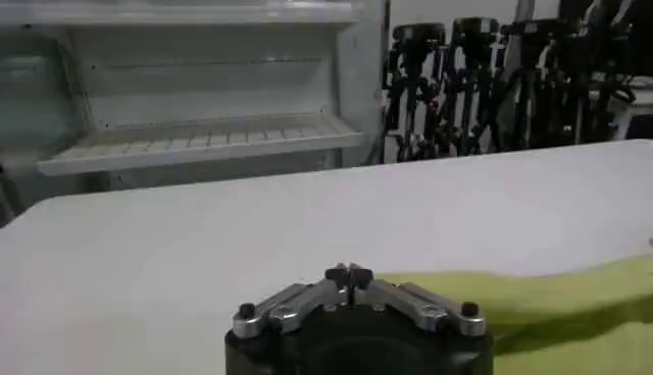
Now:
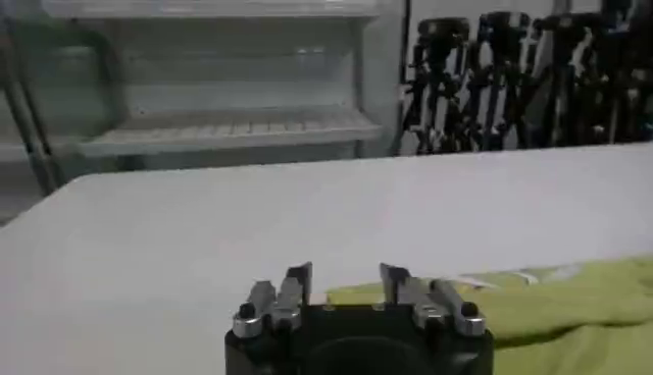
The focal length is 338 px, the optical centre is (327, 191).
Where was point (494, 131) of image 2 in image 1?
[470, 134]
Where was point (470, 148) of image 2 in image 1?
[448, 151]
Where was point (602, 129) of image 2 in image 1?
[570, 129]
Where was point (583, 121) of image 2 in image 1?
[552, 122]
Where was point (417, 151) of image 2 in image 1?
[398, 156]
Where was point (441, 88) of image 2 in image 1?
[418, 92]
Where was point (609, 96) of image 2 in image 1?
[574, 97]
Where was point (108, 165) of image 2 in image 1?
[71, 184]
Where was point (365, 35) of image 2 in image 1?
[341, 41]
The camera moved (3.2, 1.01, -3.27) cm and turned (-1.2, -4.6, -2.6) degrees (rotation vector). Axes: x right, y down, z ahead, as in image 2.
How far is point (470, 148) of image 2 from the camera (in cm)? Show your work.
Same point in image 1: (448, 151)
Lens distortion: small
With the camera's turn undone = (448, 151) rotated by (1.2, 4.6, 2.6) degrees = (482, 149)
Shift in x = 482 - 470 = 12 px
Pixels from centre = 482 - 327 = 155 px
Depth = (focal length * move right - pixels from centre * move ahead) / shift = (338 * 3.2 - 155 * (-3.27)) / 12 = (1081.6 - (-506.85)) / 12 = 1588.45 / 12 = 132.4 cm
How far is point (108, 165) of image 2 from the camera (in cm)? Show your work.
Same point in image 1: (71, 184)
Lens distortion: small
With the camera's turn undone = (71, 184) rotated by (1.2, 4.6, 2.6) degrees = (112, 167)
Shift in x = 112 - 108 = 4 px, too small to triangulate
Depth by eye: about 115.4 cm
